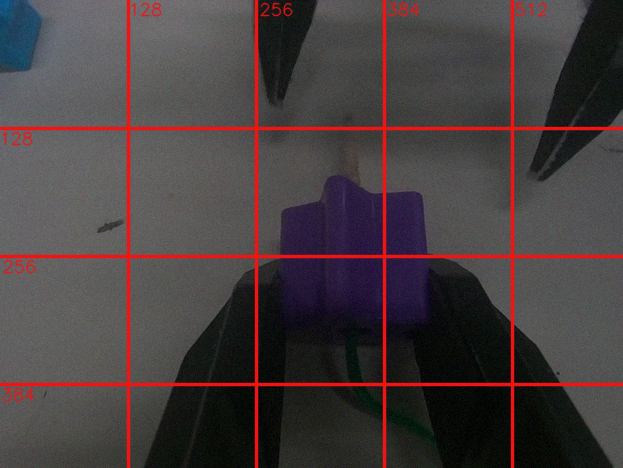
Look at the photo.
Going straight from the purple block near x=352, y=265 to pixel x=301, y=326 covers 1.7cm.
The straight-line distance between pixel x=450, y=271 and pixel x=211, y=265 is 6.3cm.
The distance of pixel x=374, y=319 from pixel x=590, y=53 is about 8.1cm.
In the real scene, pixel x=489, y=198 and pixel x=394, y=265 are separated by 5.5cm, point to point.
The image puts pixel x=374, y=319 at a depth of 7.3cm.
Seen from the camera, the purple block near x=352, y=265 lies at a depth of 7.4cm.
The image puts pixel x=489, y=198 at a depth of 11.4cm.
